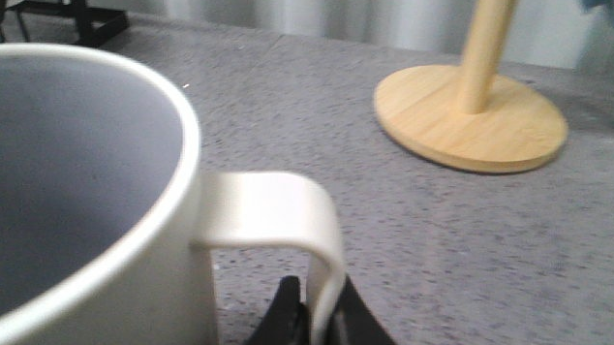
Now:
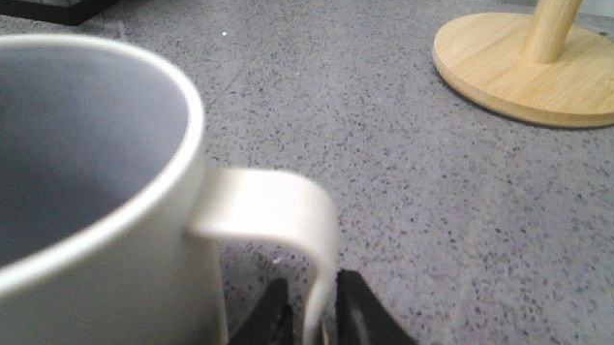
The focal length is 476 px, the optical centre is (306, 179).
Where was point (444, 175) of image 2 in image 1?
[381, 221]
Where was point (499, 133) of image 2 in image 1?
[431, 179]
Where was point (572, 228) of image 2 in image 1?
[491, 268]
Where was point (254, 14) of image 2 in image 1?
[213, 66]
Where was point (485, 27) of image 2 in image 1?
[423, 80]
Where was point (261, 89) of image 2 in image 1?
[219, 140]
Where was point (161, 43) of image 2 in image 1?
hidden
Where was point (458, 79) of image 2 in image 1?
[396, 130]
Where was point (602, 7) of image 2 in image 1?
[532, 55]
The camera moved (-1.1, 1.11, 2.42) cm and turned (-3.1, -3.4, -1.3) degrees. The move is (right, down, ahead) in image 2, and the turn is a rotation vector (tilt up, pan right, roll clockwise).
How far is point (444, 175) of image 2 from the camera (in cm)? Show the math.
Same point in image 1: (381, 221)
Lens distortion: small
Without the rotation = (381, 221) rotated by (3.1, 3.4, 1.3) degrees = (409, 197)
Disparity in x = 409 − 444 = -35 px
Pixels from centre = 409 − 306 = 103 px
Depth = (focal length × move right − pixels from centre × move ahead) ÷ disparity = (476 × (-1.1) − 103 × 2.42) ÷ (-35) = (-523.6 − 249.26) ÷ (-35) = -772.86 ÷ (-35) = 22.1 cm
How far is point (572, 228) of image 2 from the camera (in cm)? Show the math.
Same point in image 1: (491, 268)
Lens distortion: small
Without the rotation = (491, 268) rotated by (3.1, 3.4, 1.3) degrees = (521, 248)
Disparity in x = 521 − 572 = -51 px
Pixels from centre = 521 − 306 = 215 px
Depth = (focal length × move right − pixels from centre × move ahead) ÷ disparity = (476 × (-1.1) − 215 × 2.42) ÷ (-51) = (-523.6 − 520.3) ÷ (-51) = -1043.9 ÷ (-51) = 20.5 cm
